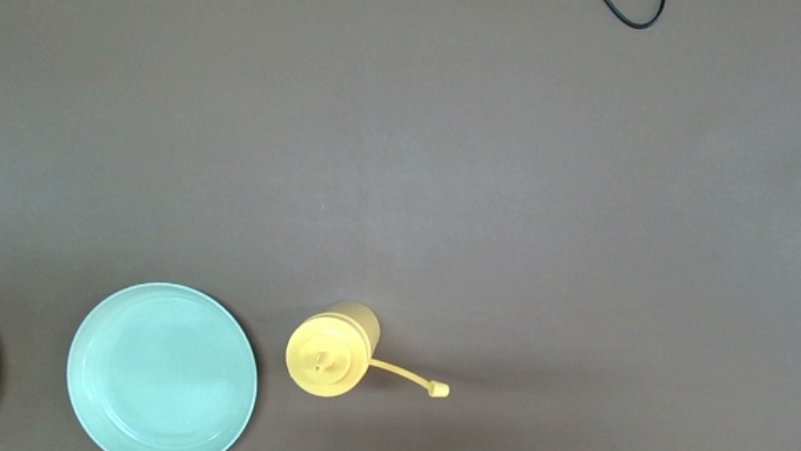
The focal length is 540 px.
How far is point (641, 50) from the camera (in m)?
0.541
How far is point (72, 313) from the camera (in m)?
0.569
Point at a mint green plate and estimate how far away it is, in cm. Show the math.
Location: (161, 379)
Edge pixels: (94, 309), (229, 445)
Size in the image = √((229 − 94)² + (445 − 309)²) = 192 px
True size ≈ 19.8 cm
Distance from the camera = focal length × true size / size in the image = 540 × 19.8 / 192 = 55.7 cm
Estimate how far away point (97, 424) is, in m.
0.556
